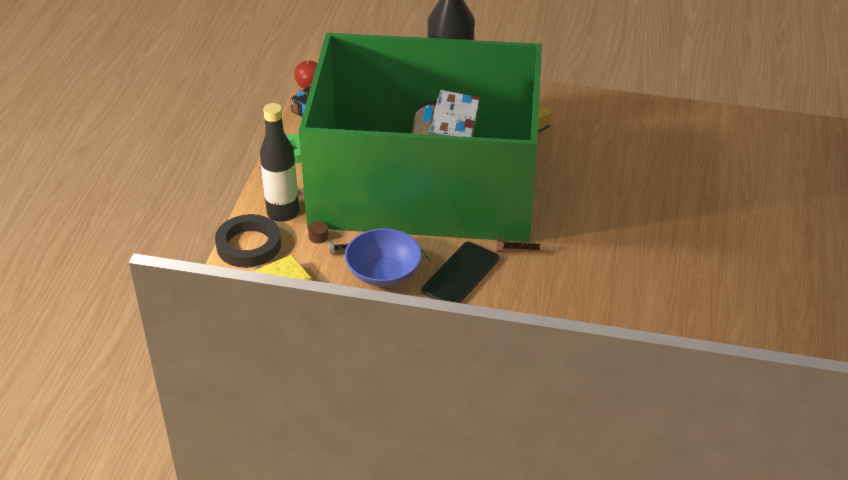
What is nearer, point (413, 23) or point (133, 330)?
point (133, 330)

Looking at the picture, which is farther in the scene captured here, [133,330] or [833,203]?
[133,330]

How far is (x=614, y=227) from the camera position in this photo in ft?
7.331

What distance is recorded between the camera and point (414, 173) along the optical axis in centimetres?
212.5

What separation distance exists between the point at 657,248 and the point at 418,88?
1.791 feet

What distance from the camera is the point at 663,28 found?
3.871 metres

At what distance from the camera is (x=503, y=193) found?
7.007 ft

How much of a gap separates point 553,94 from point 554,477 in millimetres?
876

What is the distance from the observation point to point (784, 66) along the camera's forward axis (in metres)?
3.716

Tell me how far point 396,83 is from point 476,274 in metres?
0.444

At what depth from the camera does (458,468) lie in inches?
79.44

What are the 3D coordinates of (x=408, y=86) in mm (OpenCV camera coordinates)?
(-29, -291, 2360)

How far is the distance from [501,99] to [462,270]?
15.55 inches

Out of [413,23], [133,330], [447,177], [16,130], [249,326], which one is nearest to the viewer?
[249,326]

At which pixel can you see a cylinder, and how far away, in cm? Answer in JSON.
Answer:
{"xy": [318, 232], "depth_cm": 219.3}

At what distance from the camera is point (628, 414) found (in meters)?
1.843

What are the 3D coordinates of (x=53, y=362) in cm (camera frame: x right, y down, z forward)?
(-84.8, 28.0, 284.7)

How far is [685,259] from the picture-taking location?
2.172 metres

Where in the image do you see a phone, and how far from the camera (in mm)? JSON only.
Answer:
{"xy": [460, 273], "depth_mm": 2136}
